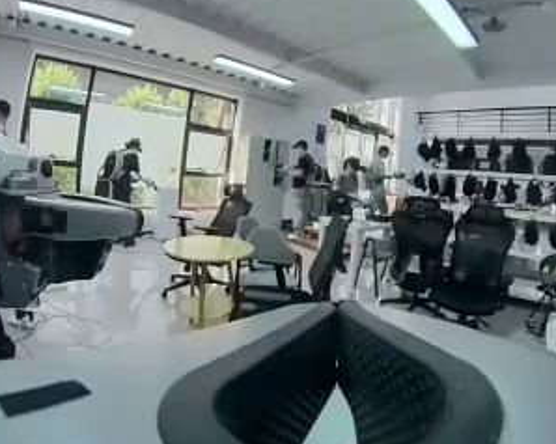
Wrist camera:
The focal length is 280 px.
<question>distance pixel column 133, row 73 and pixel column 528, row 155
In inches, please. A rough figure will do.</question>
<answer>roughly 222 in</answer>
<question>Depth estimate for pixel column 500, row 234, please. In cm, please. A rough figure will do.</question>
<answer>roughly 193 cm</answer>
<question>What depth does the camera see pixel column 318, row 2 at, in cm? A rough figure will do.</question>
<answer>roughly 214 cm</answer>
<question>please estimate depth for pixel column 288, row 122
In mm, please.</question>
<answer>roughly 5438 mm</answer>
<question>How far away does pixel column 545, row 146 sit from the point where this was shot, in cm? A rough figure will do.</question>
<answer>roughly 208 cm</answer>
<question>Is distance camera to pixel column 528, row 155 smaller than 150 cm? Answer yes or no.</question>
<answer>no</answer>
